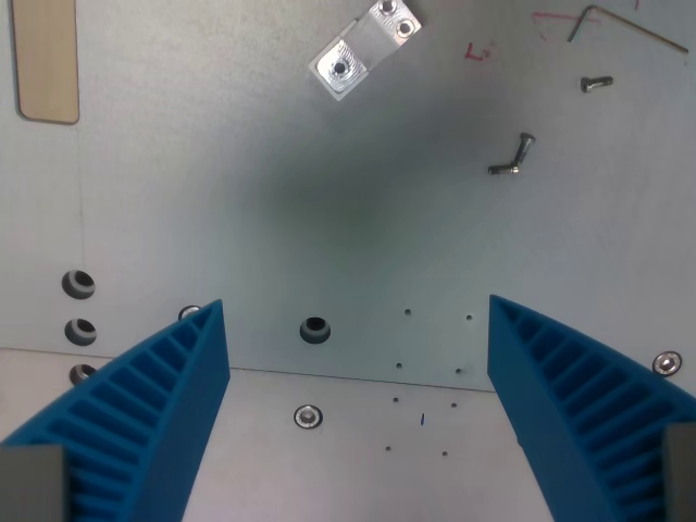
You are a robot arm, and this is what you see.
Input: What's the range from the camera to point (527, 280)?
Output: Approximately 0.376m.
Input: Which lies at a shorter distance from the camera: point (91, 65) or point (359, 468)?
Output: Point (91, 65) is closer.
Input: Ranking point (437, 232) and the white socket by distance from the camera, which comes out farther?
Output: I'd need a view that shows the white socket, and this one doesn't.
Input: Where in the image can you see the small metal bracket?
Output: (364, 49)
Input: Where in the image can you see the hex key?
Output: (635, 26)
